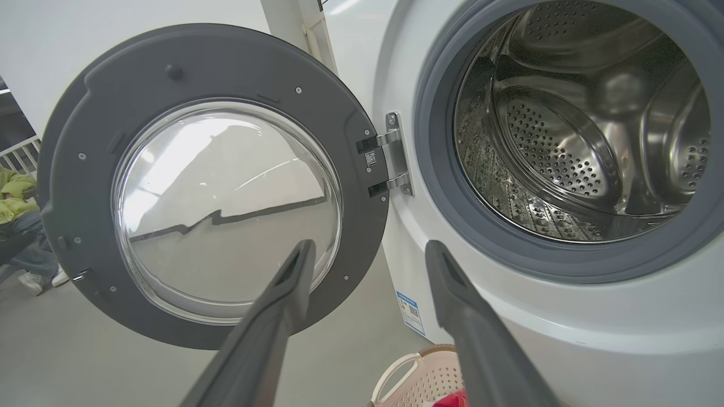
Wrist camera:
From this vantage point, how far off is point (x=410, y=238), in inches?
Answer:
19.0
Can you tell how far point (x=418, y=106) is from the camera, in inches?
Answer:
14.4
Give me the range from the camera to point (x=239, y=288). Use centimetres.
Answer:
38.6
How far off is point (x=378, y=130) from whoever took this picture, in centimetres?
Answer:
42.7
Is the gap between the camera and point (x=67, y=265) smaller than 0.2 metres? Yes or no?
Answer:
no
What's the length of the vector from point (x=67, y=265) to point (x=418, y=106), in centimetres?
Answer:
47.6
